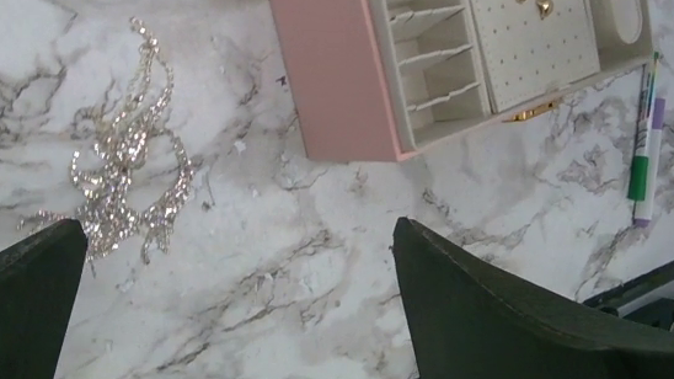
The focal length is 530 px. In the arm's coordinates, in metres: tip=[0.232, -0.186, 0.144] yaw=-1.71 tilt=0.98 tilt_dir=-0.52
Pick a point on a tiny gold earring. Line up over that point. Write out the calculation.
Tiny gold earring: pixel (546, 5)
Going straight down, the gripper lands at: (116, 203)
Gap right in the image ≈ 0.219 m
Gap up in the image ≈ 0.107 m
Image right, in the arm's axes = (cos(yaw), sin(yaw)) = (cos(-1.71), sin(-1.71)) = (-0.139, -0.990)
Image up, in the arm's axes = (-sin(yaw), cos(yaw)) = (0.990, -0.139)
Move = gap right × image right + gap up × image up = 0.219 × (-0.139, -0.990) + 0.107 × (0.990, -0.139) = (0.075, -0.232) m
New position = tip + move = (0.232, -0.186) + (0.075, -0.232) = (0.307, -0.418) m
Distance to move = √(0.075² + (-0.232)²) = 0.244 m
Lined up to begin with (within 0.02 m)? 0.244 ≥ 0.02, so no
